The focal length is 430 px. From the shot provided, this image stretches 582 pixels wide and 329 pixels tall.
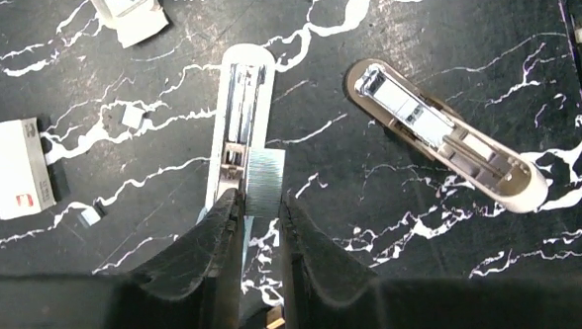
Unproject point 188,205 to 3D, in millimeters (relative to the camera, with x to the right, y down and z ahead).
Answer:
(-63, 25, 261)

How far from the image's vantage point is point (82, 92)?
0.244 meters

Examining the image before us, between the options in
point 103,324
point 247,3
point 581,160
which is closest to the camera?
point 103,324

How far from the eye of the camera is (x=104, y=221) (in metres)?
0.263

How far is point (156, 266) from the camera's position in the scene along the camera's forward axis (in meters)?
0.081

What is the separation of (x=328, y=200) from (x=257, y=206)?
0.406 feet

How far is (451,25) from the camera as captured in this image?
0.239 meters

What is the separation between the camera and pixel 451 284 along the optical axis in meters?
0.034

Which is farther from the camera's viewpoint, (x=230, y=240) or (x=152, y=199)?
(x=152, y=199)

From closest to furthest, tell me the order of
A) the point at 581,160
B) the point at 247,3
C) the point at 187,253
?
the point at 187,253
the point at 247,3
the point at 581,160

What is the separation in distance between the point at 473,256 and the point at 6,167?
0.922ft

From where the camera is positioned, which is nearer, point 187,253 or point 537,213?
point 187,253

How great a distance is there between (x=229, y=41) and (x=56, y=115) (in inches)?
4.44

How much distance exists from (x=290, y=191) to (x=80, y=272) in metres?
0.146

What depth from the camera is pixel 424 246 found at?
0.269 metres

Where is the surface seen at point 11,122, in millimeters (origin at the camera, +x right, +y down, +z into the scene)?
(-156, -24, 228)

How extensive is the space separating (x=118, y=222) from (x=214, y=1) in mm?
146

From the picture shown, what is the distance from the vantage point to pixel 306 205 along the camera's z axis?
0.262 m

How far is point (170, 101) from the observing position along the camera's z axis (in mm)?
246

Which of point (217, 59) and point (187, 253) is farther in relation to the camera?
point (217, 59)

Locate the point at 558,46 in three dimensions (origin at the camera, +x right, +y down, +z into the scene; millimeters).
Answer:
(149, -66, 243)

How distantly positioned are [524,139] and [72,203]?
27.4 cm

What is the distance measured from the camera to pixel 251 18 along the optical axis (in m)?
0.236
